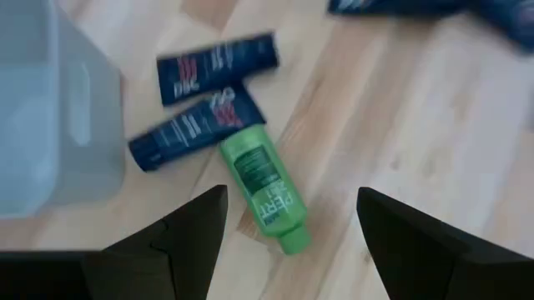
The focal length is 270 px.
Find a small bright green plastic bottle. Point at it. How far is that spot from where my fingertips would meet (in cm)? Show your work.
Where the fingertips would meet: at (294, 197), depth ≈ 10.9 cm
Small bright green plastic bottle: at (265, 189), depth ≈ 19.2 cm
Ahead = object depth - fingertip depth = 19.2 - 10.9 = 8.3 cm
Right of the fingertips ≈ -1.2 cm
Down from the fingertips ≈ 0.8 cm
Straight-line distance = sqrt(ahead^2 + right^2 + down^2) = sqrt(8.3^2 + (-1.2)^2 + 0.8^2) = 8.4 cm
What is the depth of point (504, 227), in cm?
21.0
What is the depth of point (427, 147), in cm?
22.0
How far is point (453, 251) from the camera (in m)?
0.06
